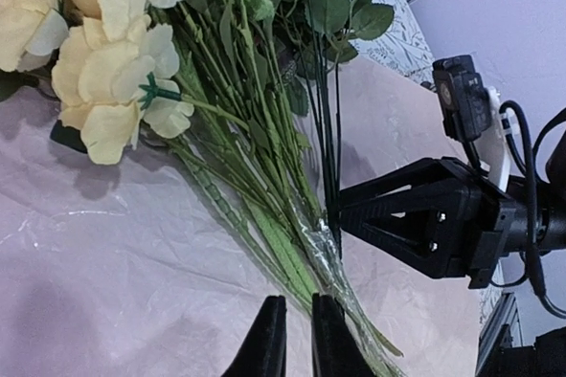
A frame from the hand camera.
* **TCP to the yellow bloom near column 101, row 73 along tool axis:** 0.04 meters
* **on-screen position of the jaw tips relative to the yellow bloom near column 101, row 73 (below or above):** below
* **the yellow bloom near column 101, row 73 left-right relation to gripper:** left
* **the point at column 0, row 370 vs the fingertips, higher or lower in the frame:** lower
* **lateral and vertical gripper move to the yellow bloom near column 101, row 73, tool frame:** left by 0.07 meters; up by 0.07 meters
